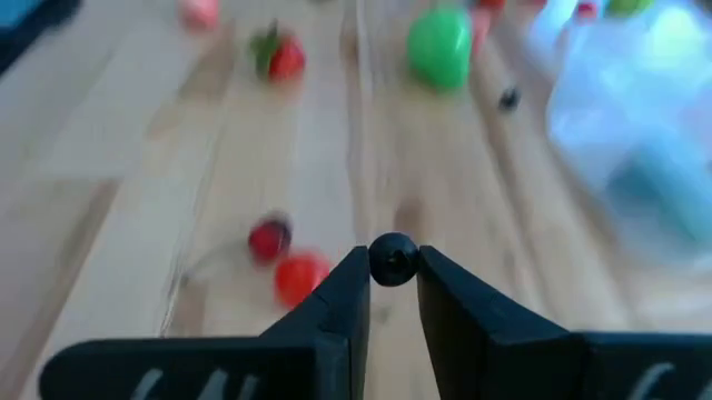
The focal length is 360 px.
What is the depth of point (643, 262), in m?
0.212
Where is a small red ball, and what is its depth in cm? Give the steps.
Pixel: (303, 268)
Endpoints: (277, 295), (319, 253)
Size in pixels = √((319 − 277)² + (295 − 253)²) = 59 px
Real size ≈ 2.5 cm
Distance from the camera = focal length × real size ÷ size in pixels = 360 × 2.5 ÷ 59 = 15.3 cm
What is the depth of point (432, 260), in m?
0.095
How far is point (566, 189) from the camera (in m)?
0.239
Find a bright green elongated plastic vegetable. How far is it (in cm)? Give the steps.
Pixel: (441, 31)
Endpoints: (407, 48), (471, 48)
Size in pixels = 471 − 407 = 64 px
Real size ≈ 4.7 cm
Distance from the camera = focal length × real size ÷ size in pixels = 360 × 4.7 ÷ 64 = 26.4 cm
